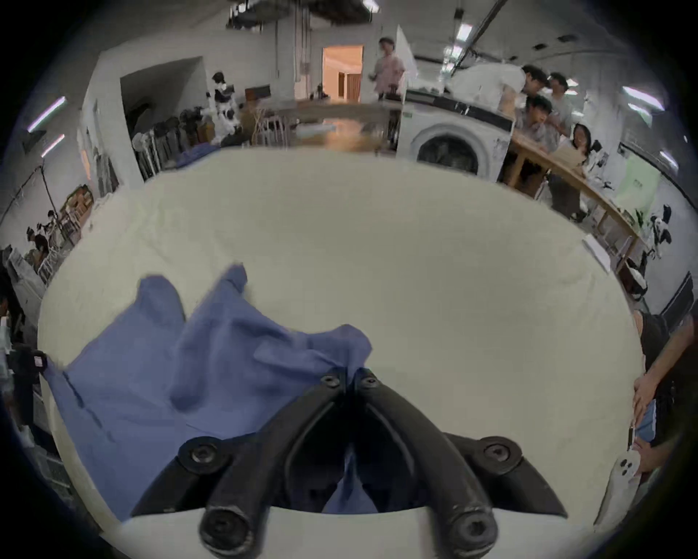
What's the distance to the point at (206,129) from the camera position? 288.0 cm
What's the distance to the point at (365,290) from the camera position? 22.6 cm
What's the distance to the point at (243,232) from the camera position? 29.2 cm
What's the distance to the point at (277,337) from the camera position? 15.8 cm
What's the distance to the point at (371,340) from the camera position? 18.7 cm
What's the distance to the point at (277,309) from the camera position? 20.5 cm
